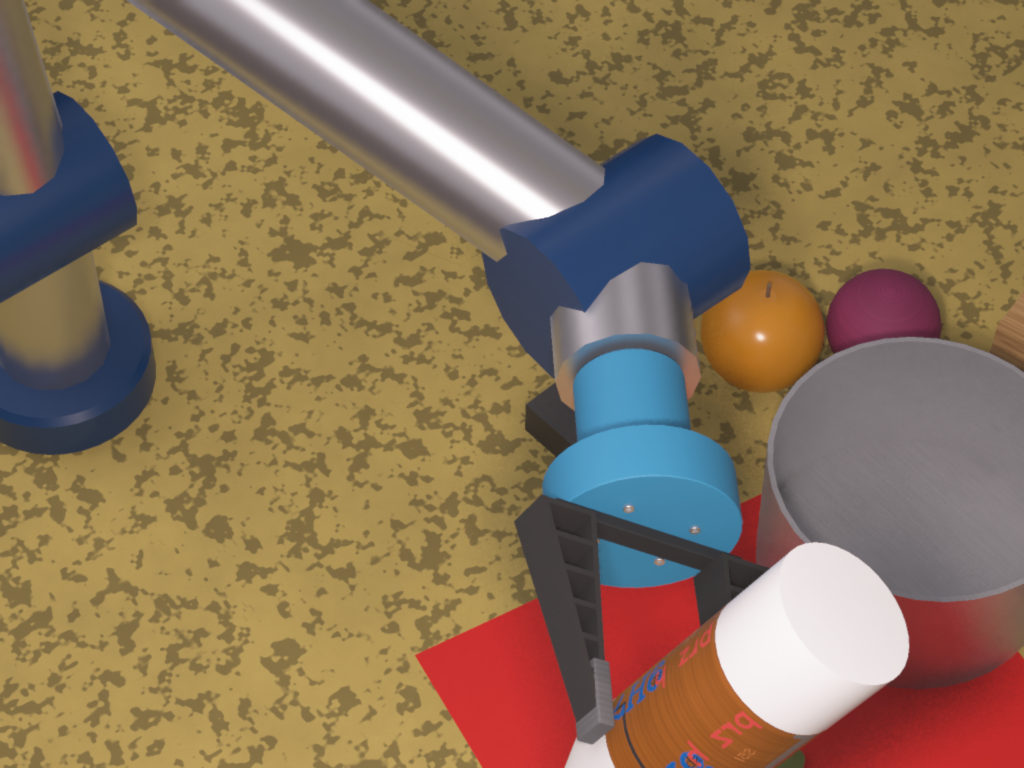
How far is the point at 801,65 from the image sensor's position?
5.333 ft

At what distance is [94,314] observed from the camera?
4.585ft

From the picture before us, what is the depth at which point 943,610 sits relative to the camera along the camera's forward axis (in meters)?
1.282

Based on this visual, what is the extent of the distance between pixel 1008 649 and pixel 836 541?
4.54 inches

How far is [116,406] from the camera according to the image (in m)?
1.422

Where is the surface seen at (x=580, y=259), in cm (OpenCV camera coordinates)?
(3.0, -5.5, 110.8)

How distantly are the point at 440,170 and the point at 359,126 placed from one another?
4.2cm

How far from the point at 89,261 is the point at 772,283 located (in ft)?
1.269

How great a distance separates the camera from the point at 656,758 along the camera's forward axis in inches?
37.85

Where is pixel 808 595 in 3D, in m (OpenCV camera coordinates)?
(0.109, 0.078, 0.918)

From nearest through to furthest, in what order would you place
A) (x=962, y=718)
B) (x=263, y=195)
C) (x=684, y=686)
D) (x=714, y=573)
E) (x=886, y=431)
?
(x=684, y=686), (x=714, y=573), (x=962, y=718), (x=886, y=431), (x=263, y=195)

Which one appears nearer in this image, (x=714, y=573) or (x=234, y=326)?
(x=714, y=573)

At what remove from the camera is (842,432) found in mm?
1429

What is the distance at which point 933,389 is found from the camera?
4.606 feet

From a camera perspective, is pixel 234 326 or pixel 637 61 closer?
pixel 234 326

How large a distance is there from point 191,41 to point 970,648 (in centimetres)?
52.2

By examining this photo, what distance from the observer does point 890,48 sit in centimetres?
163.5
